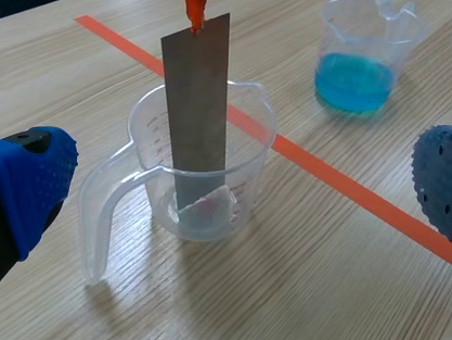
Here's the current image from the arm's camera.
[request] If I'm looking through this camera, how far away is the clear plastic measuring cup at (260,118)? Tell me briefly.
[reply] Estimated at 286mm.
